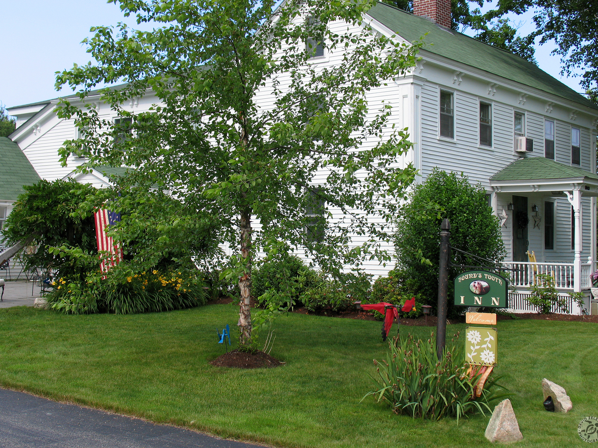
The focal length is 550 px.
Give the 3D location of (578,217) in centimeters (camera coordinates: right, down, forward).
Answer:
(754, -17, 1480)

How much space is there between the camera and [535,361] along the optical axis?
850 centimetres

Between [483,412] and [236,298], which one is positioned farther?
[236,298]

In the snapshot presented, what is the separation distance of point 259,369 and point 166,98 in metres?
3.93

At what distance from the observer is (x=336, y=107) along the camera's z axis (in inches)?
317

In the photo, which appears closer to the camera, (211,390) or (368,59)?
(211,390)

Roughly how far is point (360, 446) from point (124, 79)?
570cm

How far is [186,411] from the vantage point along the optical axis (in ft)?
19.1

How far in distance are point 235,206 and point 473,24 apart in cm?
2447

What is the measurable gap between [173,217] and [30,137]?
68.6 ft

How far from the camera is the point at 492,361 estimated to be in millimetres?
5819

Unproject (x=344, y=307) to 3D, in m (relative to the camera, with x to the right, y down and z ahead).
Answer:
(1.16, 2.11, 13.91)

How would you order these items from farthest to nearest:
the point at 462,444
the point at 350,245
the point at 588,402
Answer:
the point at 350,245 → the point at 588,402 → the point at 462,444

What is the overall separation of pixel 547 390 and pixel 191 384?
166 inches

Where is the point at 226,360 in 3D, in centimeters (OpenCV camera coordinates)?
(-106, 200, 801)

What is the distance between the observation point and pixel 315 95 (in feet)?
27.2

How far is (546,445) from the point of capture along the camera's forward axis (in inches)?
195

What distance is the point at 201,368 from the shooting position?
780 centimetres

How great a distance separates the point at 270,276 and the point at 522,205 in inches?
377

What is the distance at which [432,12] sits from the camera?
19.6m

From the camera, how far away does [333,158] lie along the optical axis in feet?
26.2

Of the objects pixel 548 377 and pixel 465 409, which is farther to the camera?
pixel 548 377

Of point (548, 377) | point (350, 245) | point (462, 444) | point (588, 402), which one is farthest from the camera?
point (350, 245)
